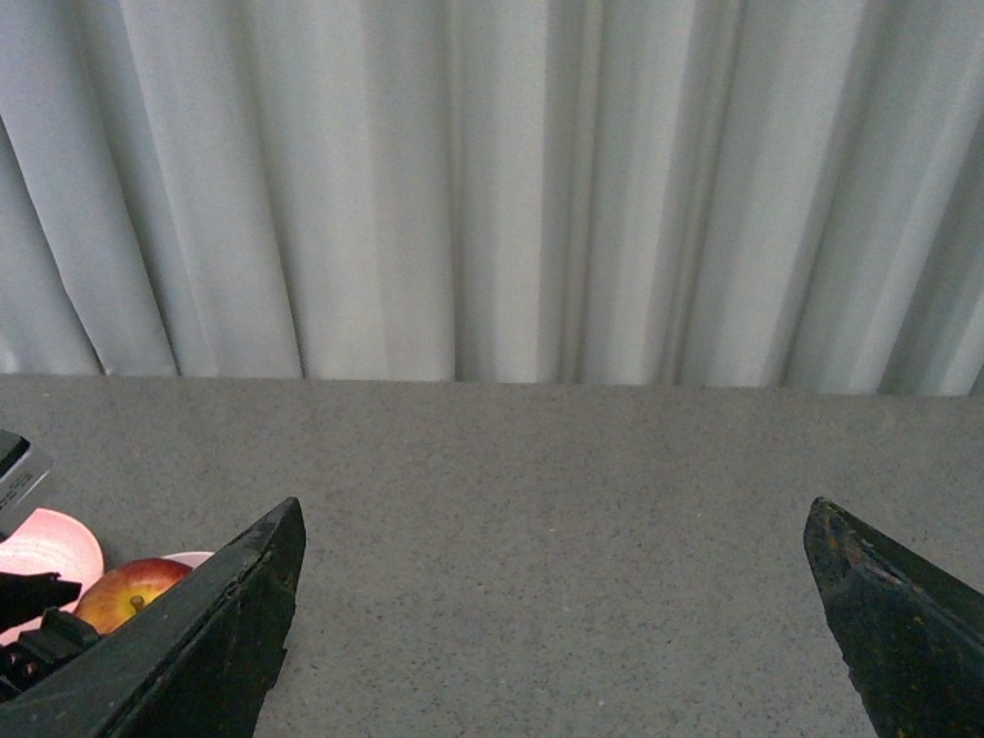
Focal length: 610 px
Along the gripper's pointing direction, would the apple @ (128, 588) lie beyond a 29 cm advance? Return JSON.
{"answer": false}
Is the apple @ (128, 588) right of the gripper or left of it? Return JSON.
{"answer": "left"}
